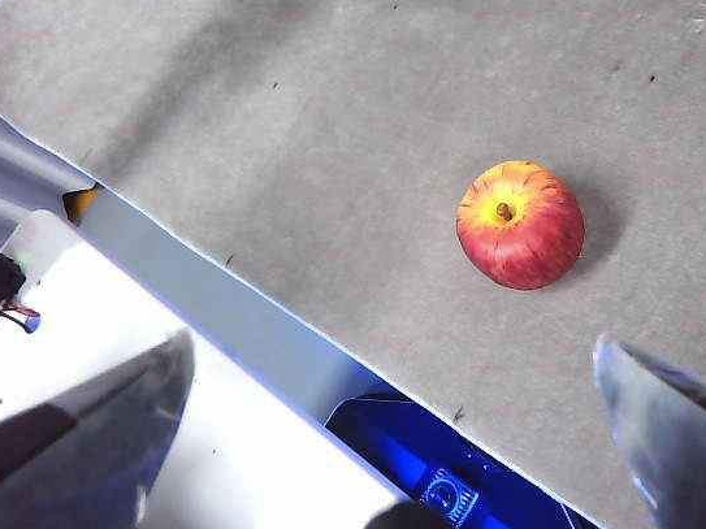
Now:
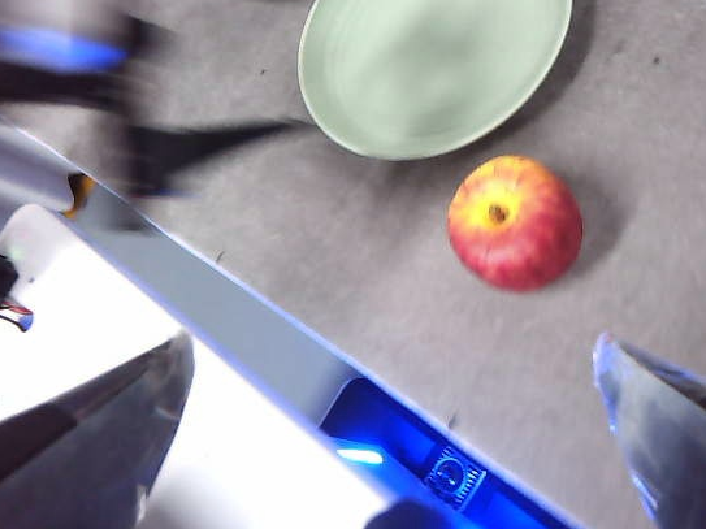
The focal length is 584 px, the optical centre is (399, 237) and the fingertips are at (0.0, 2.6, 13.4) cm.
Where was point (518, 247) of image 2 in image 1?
[525, 243]
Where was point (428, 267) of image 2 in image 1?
[435, 268]
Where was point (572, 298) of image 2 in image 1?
[574, 296]
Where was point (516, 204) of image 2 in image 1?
[523, 203]
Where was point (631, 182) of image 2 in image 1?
[629, 189]
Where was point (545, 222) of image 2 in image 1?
[551, 220]
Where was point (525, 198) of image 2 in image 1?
[532, 197]
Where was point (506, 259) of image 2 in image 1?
[513, 254]
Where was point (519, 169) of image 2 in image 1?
[526, 171]
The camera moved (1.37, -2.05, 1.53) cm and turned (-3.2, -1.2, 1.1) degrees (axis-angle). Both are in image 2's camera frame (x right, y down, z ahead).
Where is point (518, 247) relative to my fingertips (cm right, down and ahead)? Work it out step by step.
In image 1: (525, 243)
Lens distortion: small
With the camera's turn undone = (525, 243) rotated by (3.2, 1.2, -1.1) degrees = (538, 208)
Parallax in y = 208 − 247 = -39 px
Pixels from centre = 208 − 237 = -29 px
Depth = (focal length × move down − pixels from centre × move ahead) / parallax = (584 × (-2.05) − (-29) × 1.53) / (-39) = (-1197.2 − (-44.37)) / (-39) = -1152.83 / (-39) = 29.6 cm
Right of the camera = (x − centre x) × depth / focal length = (518 − 399) × 29.6 / 584 = 6.0 cm
Down from the camera = (y − centre y) × depth / focal length = (247 − 237) × 29.6 / 584 = 0.5 cm
From the fingertips = (right, down, depth) − fingertips = (6.0, 0.5, 29.6) − (0.0, 2.6, 13.4) = (6.0, -2.1, 16.2) cm
Is that point where the fingertips would close? no
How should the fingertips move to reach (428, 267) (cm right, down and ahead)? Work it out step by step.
In image 1: (435, 268)
Lens distortion: small
With the camera's turn undone = (435, 268) rotated by (3.2, 1.2, -1.1) degrees = (448, 235)
Parallax in y = 235 − 267 = -32 px
Pixels from centre = 235 − 237 = -2 px
Depth = (focal length × move down − pixels from centre × move ahead) / parallax = (584 × (-2.05) − (-2) × 1.53) / (-32) = (-1197.2 − (-3.06)) / (-32) = -1194.14 / (-32) = 37.3 cm
Right of the camera = (x − centre x) × depth / focal length = (428 − 399) × 37.3 / 584 = 1.9 cm
Down from the camera = (y − centre y) × depth / focal length = (267 − 237) × 37.3 / 584 = 1.9 cm
From the fingertips = (right, down, depth) − fingertips = (1.9, 1.9, 37.3) − (0.0, 2.6, 13.4) = (1.9, -0.7, 23.9) cm
Is that point where the fingertips would close? no
